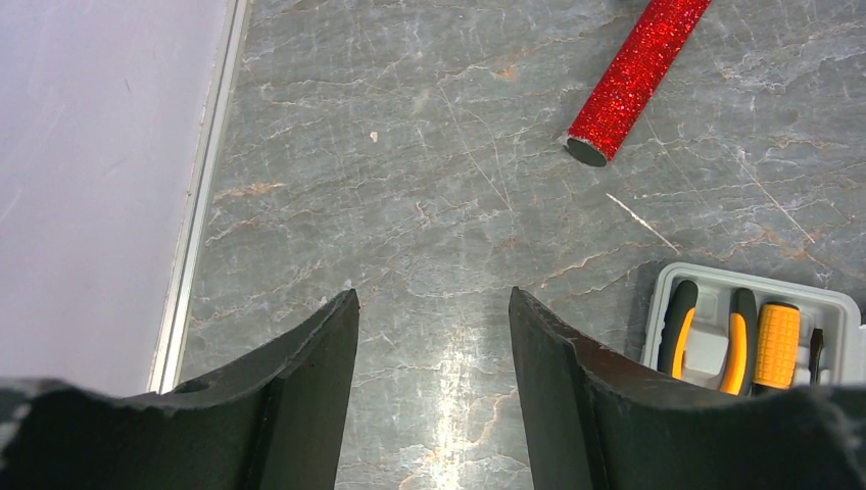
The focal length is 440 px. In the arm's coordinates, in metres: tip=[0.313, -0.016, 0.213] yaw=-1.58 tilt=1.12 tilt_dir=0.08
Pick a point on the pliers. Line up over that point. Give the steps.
Pliers: pixel (740, 356)
Going straight down, the gripper lands at: (485, 328)
Error right in the picture ≈ 0.166 m
Error up in the picture ≈ -0.022 m
Picture right, in the arm's axes = (cos(yaw), sin(yaw)) = (cos(-1.58), sin(-1.58)) = (-0.009, -1.000)
Picture up, in the arm's axes = (-sin(yaw), cos(yaw)) = (1.000, -0.009)
Move = error right × picture right + error up × picture up = 0.166 × (-0.009, -1.000) + (-0.022) × (1.000, -0.009) = (-0.023, -0.166) m
New position = tip + move = (0.313, -0.016) + (-0.023, -0.166) = (0.290, -0.182) m
Length of the move = √((-0.023)² + (-0.166)²) = 0.168 m
Already lined up (within 0.02 m)? 0.168 ≥ 0.02, so no
